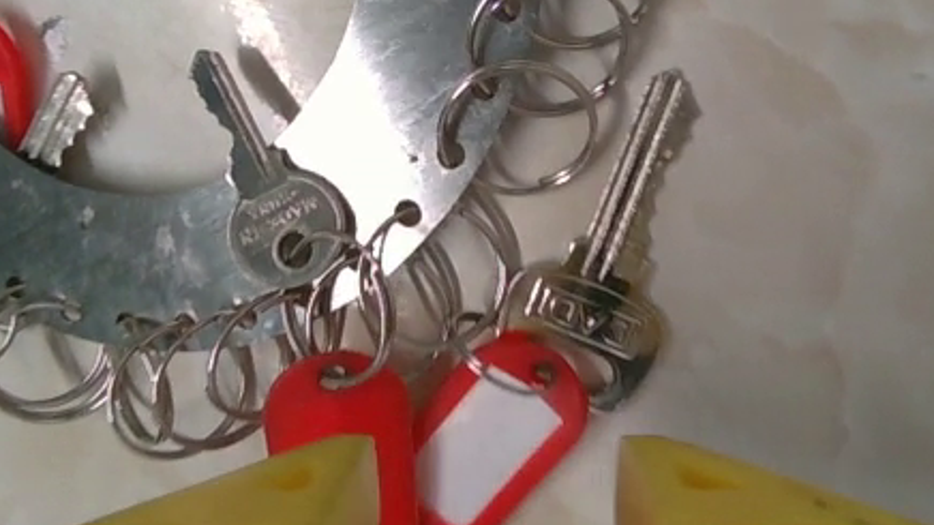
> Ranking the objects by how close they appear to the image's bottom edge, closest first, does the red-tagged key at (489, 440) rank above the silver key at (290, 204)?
yes
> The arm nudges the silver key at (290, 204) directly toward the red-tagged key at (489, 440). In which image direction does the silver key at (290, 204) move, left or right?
right
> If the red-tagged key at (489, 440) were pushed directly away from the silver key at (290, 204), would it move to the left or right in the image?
right
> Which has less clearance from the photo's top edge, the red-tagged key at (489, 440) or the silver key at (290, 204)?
the silver key
